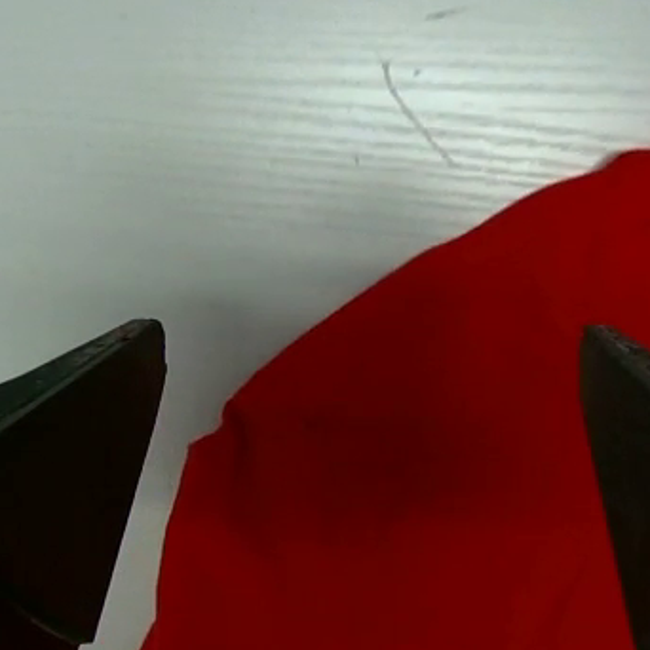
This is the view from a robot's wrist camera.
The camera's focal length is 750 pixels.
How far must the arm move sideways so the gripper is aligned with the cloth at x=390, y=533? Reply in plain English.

The horizontal offset in the image from the tool tip to the cloth is 0.004 meters right.

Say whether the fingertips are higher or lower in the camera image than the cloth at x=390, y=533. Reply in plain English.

The fingertips are higher in the camera image.

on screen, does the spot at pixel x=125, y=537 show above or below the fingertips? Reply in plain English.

In the photo, the spot at pixel x=125, y=537 is below the fingertips.

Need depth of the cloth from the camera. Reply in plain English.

Relative to the camera, the cloth sits at a depth of 0.246 meters.

